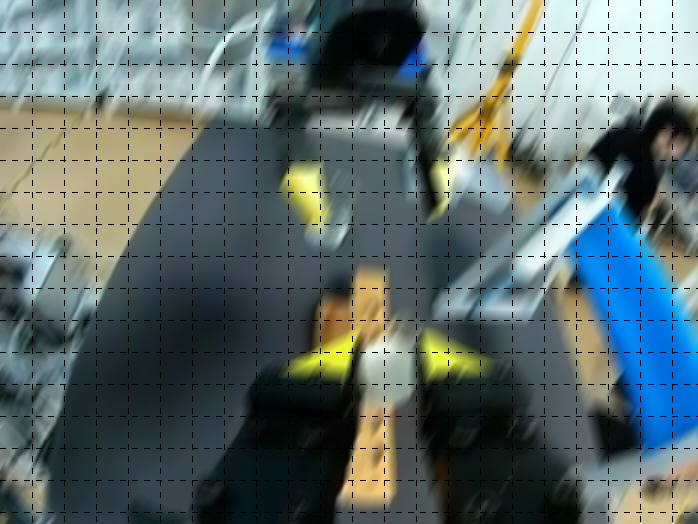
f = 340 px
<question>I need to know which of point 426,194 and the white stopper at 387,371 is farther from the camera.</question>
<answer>Point 426,194.</answer>
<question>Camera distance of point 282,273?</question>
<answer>About 46.6 centimetres.</answer>
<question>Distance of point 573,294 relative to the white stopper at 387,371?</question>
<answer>About 195.4 centimetres.</answer>
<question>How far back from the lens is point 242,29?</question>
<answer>About 27.1 centimetres.</answer>
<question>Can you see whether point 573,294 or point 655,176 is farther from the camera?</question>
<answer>Point 573,294.</answer>
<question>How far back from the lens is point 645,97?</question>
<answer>About 187.3 centimetres.</answer>
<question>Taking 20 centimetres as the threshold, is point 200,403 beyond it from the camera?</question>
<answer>Yes.</answer>
